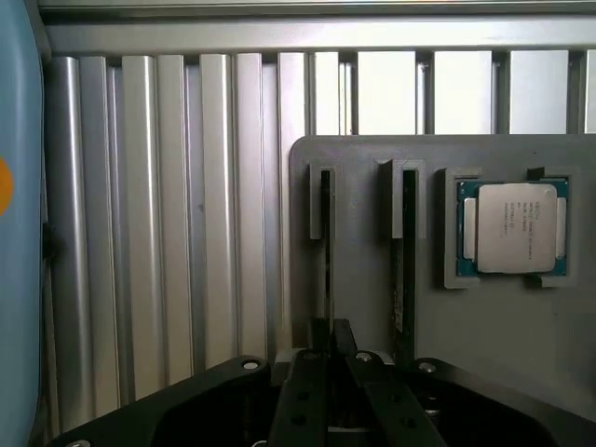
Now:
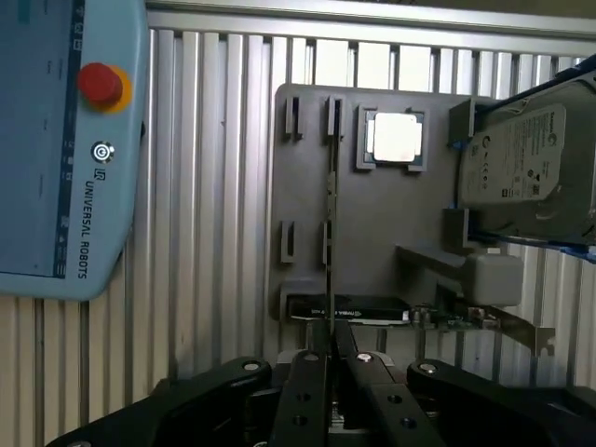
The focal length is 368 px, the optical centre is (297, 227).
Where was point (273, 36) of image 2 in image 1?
[279, 52]
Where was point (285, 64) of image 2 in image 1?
[303, 99]
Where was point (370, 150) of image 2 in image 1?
[469, 254]
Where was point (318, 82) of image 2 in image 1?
[363, 125]
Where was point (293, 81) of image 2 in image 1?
[320, 130]
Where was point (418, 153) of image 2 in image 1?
[561, 253]
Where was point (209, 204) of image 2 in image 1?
[183, 351]
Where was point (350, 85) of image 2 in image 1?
[421, 125]
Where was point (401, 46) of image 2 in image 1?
[514, 51]
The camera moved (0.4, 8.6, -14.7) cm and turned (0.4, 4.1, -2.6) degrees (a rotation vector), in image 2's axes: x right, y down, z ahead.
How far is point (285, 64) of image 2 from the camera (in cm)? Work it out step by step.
Same point in image 1: (303, 99)
Lens distortion: small
Without the rotation = (303, 99) rotated by (-0.4, -4.1, 2.6) degrees = (282, 102)
Parallax in y = 102 - 64 = 38 px
Pixels from centre = 102 - 227 = -125 px
Depth = (focal length * move down - pixels from centre * move ahead) / parallax = (368 * 8.6 - (-125) * (-14.7)) / 38 = (3164.8 - 1837.5) / 38 = 1327.3 / 38 = 34.9 cm
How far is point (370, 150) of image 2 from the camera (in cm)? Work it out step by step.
Same point in image 1: (469, 254)
Lens distortion: small
Without the rotation = (469, 254) rotated by (-0.4, -4.1, 2.6) degrees = (437, 263)
Parallax in y = 263 - 150 = 113 px
Pixels from centre = 263 - 227 = 36 px
Depth = (focal length * move down - pixels from centre * move ahead) / parallax = (368 * 8.6 - 36 * (-14.7)) / 113 = (3164.8 - (-529.2)) / 113 = 3694 / 113 = 32.7 cm
